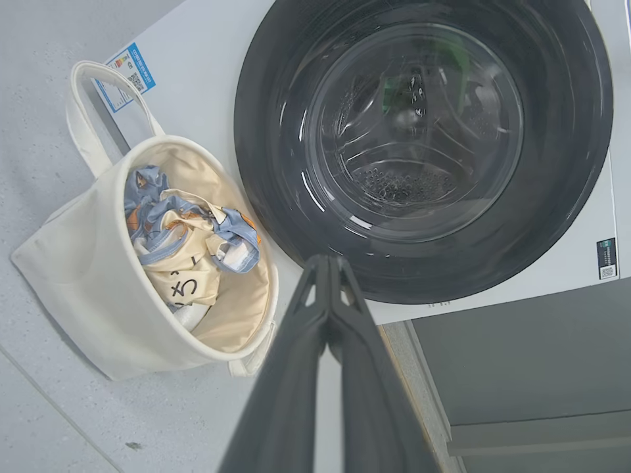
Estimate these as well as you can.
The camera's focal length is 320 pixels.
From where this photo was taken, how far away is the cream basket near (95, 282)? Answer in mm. ~388mm.
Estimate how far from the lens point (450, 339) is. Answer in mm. ~1640mm.
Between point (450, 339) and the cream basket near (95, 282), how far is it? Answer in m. ~1.645m.
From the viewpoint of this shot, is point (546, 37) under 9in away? No.
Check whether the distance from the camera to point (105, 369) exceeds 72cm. No.
